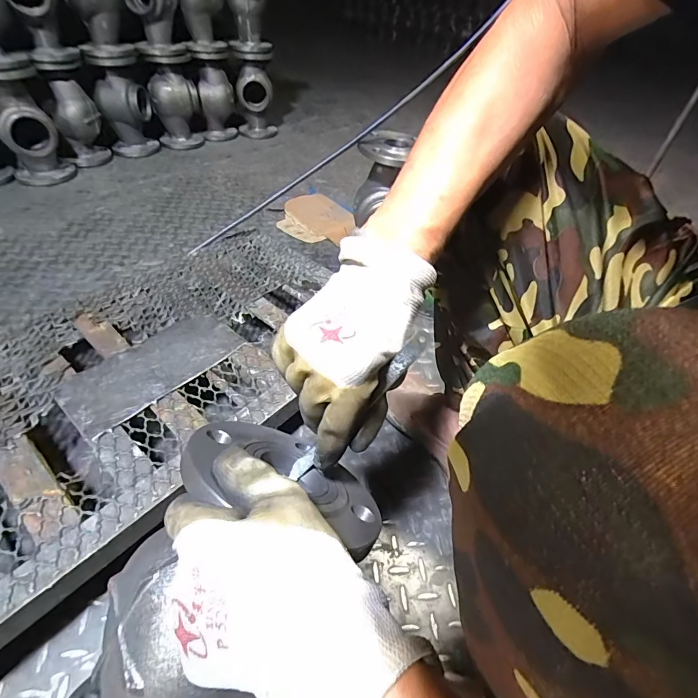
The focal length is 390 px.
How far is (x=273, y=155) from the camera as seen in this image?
150.9 centimetres

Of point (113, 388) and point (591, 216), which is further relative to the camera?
point (113, 388)

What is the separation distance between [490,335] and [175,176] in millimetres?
1256

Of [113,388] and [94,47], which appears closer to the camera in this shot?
[113,388]

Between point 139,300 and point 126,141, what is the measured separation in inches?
40.70

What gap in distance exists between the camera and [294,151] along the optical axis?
1.57 m

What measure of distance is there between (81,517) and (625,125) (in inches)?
93.95

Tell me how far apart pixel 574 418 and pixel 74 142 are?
5.335 ft

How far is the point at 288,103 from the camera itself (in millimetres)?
2000

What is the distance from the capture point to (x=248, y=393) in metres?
0.56

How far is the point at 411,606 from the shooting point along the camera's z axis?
46.4 cm

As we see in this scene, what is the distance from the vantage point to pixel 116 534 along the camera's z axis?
15.92 inches

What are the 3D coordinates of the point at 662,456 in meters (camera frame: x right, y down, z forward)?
(0.058, 0.020, 0.073)

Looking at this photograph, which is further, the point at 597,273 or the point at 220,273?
the point at 220,273

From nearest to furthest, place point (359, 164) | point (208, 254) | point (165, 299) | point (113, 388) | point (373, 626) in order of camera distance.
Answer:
1. point (373, 626)
2. point (113, 388)
3. point (165, 299)
4. point (208, 254)
5. point (359, 164)

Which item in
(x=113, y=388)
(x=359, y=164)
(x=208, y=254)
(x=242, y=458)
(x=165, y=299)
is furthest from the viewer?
(x=359, y=164)

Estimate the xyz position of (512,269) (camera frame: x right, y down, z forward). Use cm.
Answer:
(16.5, -8.0, 39.5)

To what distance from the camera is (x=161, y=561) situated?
10.52 inches

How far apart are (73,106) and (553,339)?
151.7cm

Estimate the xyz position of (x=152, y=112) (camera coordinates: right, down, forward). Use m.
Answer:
(-0.678, -0.814, 1.352)

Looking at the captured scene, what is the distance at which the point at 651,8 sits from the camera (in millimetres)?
223

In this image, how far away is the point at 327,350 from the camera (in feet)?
0.77

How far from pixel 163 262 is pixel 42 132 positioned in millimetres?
604
